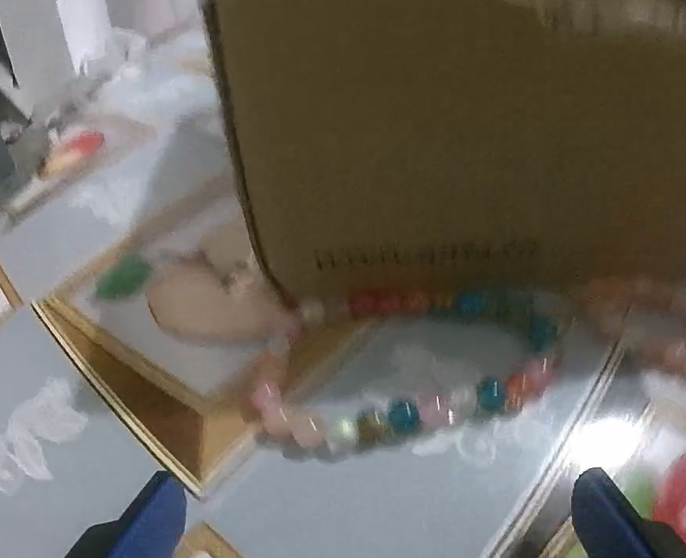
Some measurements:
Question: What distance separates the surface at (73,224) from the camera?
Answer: 23.0cm

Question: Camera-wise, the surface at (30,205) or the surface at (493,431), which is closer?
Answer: The surface at (493,431)

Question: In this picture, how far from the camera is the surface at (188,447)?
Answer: 13.8cm

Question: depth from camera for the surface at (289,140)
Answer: 12.6cm

